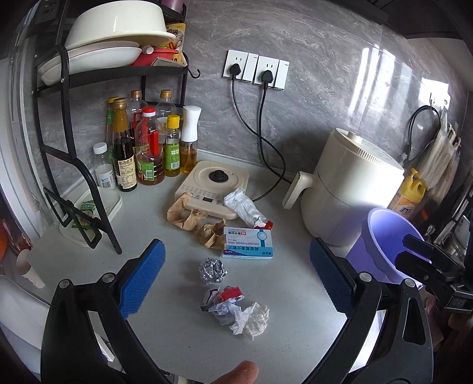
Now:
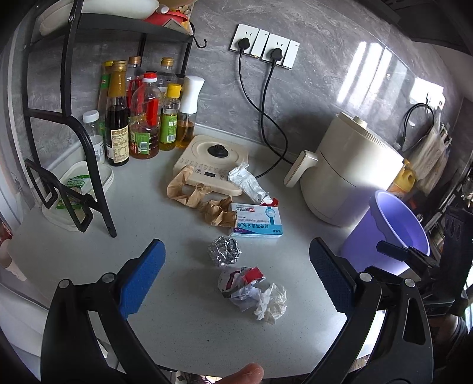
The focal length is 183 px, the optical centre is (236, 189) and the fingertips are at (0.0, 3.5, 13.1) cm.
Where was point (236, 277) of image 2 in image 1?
[214, 294]
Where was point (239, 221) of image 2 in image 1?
[229, 244]
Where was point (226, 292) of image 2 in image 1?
[203, 306]
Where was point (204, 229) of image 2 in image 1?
[198, 250]
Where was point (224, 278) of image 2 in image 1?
[206, 294]
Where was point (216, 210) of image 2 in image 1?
[209, 233]
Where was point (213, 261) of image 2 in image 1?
[201, 279]
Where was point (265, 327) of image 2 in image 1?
[244, 342]
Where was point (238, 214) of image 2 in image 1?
[228, 238]
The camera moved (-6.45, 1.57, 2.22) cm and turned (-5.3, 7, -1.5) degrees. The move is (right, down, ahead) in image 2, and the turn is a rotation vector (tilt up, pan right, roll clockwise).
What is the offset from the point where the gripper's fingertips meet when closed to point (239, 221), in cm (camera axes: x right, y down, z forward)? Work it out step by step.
Same point in image 1: (229, 244)
Lens distortion: small
Without the rotation = (229, 244) rotated by (5.3, -7, 1.5) degrees = (206, 226)
Shift in x = 206 - 239 = -33 px
Pixels from centre = 206 - 236 = -30 px
Depth = (focal length * move right - pixels from centre * move ahead) / shift = (183 * (-6.45) - (-30) * 2.22) / (-33) = (-1180.35 - (-66.6)) / (-33) = -1113.75 / (-33) = 33.8 cm
Right of the camera = (x - centre x) * depth / focal length = (239 - 236) * 33.8 / 183 = 0.6 cm
Down from the camera = (y - centre y) * depth / focal length = (221 - 189) * 33.8 / 183 = 5.9 cm
From the fingertips = (right, down, depth) - fingertips = (0.6, 5.9, 33.8) - (0.0, 3.5, 13.1) = (0.6, 2.4, 20.7) cm
Between the fingers? no
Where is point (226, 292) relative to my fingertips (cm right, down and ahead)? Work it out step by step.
Same point in image 1: (203, 306)
Lens distortion: too large to triangulate
Depth ≈ 20.1 cm
Right of the camera ≈ -1.2 cm
Down from the camera ≈ 12.8 cm
From the fingertips = (right, down, depth) - fingertips = (-1.2, 12.8, 20.1) - (0.0, 3.5, 13.1) = (-1.2, 9.3, 7.0) cm
Between the fingers? no
